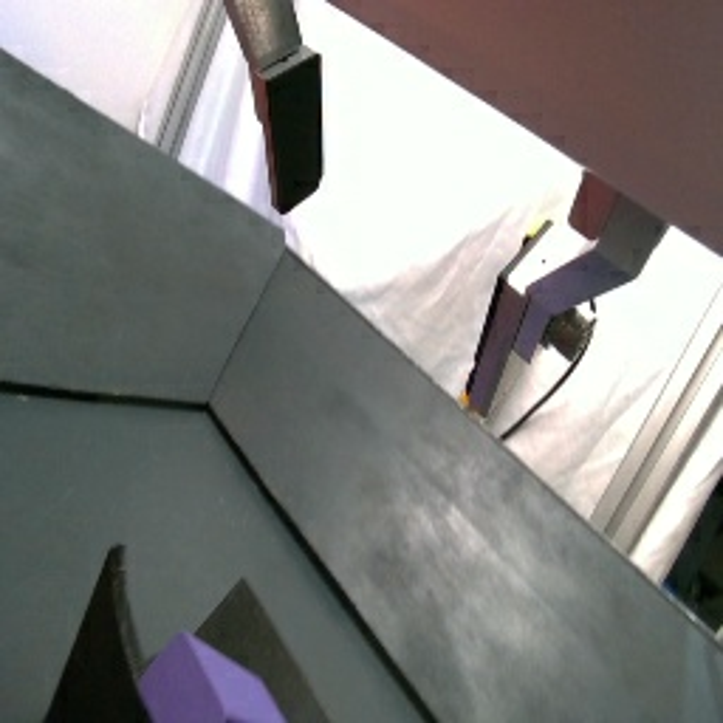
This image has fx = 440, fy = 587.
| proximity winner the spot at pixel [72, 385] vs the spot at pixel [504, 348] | The spot at pixel [504, 348] |
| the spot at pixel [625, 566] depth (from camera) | 15.4 inches |
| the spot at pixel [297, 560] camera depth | 15.6 inches |
